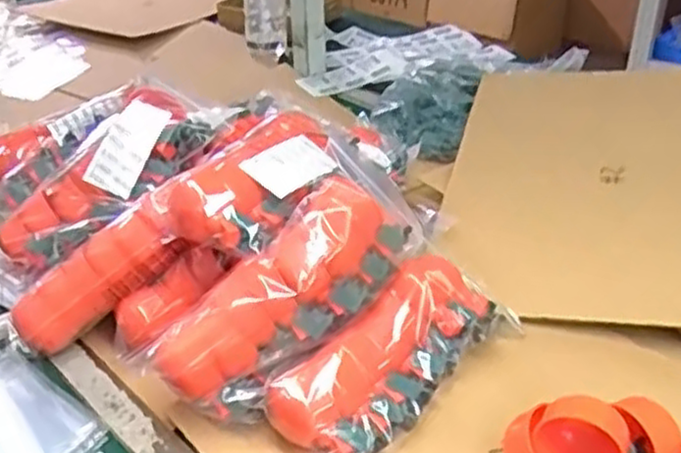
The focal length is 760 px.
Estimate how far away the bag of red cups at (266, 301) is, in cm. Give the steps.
Opposite edges: (184, 397), (383, 205)
Physical span ≈ 23.3 cm
Apparent span = √((383 − 184)² + (397 − 205)²) = 277 px
Distance = focal length × physical span / apparent span = 760 × 23.3 / 277 = 63.9 cm
